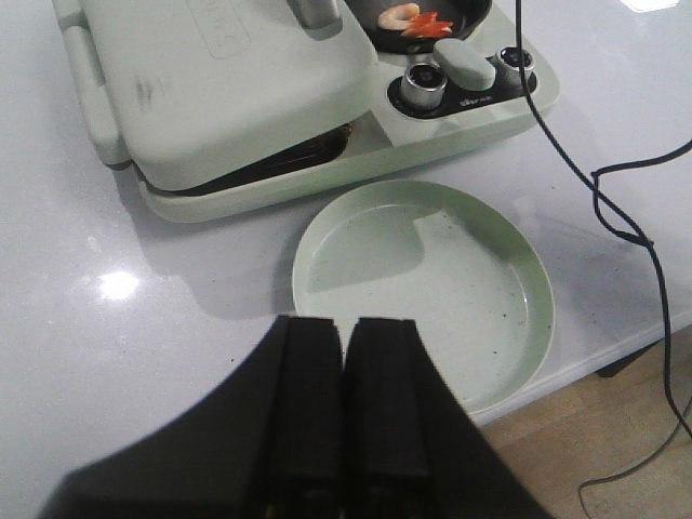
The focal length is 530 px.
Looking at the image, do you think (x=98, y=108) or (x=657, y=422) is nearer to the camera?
(x=98, y=108)

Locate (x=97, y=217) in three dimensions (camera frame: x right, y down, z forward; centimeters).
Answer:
(-18.5, -1.3, 39.7)

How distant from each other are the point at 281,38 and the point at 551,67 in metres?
0.251

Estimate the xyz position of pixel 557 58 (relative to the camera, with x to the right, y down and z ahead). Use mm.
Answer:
(222, -186, 564)

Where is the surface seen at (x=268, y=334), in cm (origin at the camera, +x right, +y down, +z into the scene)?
(-1.6, 2.0, 10.5)

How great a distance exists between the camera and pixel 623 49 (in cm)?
58.7

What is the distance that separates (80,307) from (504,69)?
36.1 centimetres

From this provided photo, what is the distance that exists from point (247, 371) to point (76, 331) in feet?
1.005

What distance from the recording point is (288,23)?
0.341 meters

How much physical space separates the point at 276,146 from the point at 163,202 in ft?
0.264

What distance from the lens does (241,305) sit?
37.1cm

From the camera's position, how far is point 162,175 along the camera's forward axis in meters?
0.320

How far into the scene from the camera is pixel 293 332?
10.5cm

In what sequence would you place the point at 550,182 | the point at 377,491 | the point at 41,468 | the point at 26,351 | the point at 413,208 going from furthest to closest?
the point at 550,182
the point at 413,208
the point at 26,351
the point at 41,468
the point at 377,491

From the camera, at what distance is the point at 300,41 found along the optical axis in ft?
1.098

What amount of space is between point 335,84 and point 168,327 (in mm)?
193

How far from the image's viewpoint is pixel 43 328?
0.347 metres

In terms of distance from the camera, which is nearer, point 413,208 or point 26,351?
point 26,351

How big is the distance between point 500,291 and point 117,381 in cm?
26.9

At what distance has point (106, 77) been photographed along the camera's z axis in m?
0.346

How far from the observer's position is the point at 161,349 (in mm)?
348

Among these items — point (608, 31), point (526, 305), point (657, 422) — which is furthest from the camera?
point (657, 422)

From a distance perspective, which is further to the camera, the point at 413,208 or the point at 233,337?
the point at 413,208
